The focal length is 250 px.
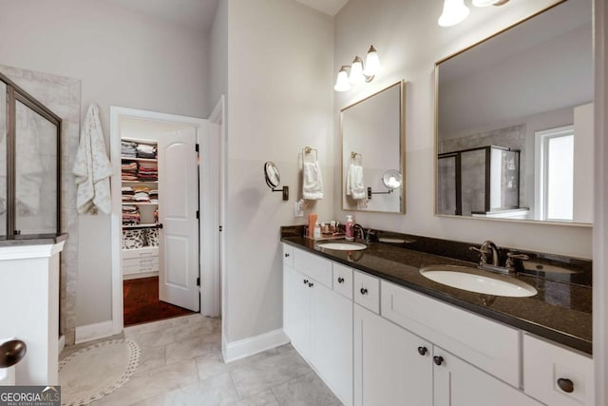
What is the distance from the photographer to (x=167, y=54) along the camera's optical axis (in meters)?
2.57

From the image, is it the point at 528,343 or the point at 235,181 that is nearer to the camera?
the point at 528,343

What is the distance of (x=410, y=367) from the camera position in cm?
102

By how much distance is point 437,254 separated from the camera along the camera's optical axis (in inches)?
58.9

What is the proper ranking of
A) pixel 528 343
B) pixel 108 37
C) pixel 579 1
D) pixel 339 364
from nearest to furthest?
pixel 528 343 < pixel 579 1 < pixel 339 364 < pixel 108 37

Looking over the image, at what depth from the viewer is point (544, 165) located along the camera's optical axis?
1068 millimetres

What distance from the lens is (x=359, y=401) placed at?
51.0 inches

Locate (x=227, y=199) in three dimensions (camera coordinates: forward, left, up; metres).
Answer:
(1.97, 0.60, 0.03)

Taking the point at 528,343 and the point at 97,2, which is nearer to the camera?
the point at 528,343

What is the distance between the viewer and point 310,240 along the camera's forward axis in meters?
2.06

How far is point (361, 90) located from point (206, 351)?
2.55 m

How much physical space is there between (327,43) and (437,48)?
4.05 feet

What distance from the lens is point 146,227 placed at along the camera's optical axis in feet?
13.8

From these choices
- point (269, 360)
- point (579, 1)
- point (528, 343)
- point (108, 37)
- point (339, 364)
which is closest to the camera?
point (528, 343)

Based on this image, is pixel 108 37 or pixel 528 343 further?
pixel 108 37

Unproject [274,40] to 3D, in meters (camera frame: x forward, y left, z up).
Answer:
(2.12, 0.25, 1.38)

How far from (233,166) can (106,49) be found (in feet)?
5.74

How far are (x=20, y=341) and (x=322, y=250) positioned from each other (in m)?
1.33

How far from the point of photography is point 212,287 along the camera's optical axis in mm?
2734

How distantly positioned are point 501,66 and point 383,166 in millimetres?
862

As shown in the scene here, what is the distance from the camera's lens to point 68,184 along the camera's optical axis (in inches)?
86.1

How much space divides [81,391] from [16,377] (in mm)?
1123

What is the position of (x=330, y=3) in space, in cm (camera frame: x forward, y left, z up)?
(227, -24, 182)
